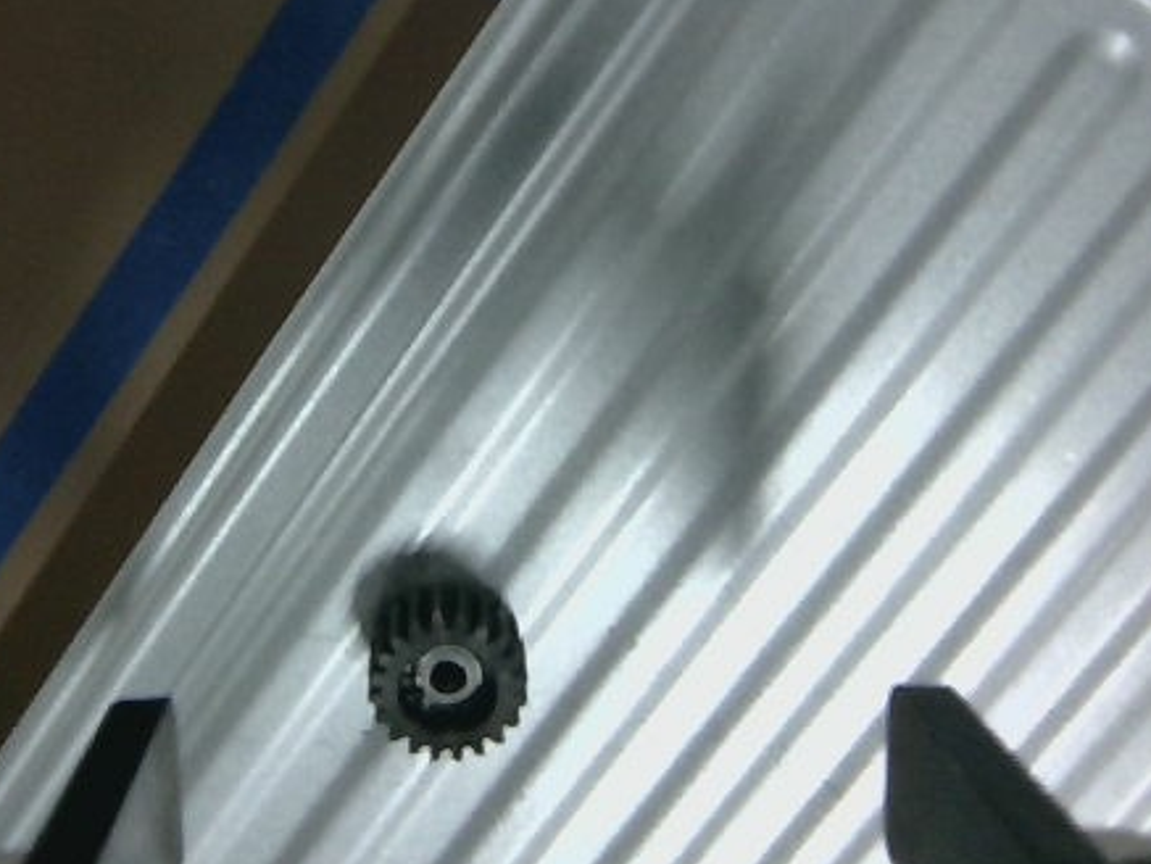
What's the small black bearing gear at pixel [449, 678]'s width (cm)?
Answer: 2.1
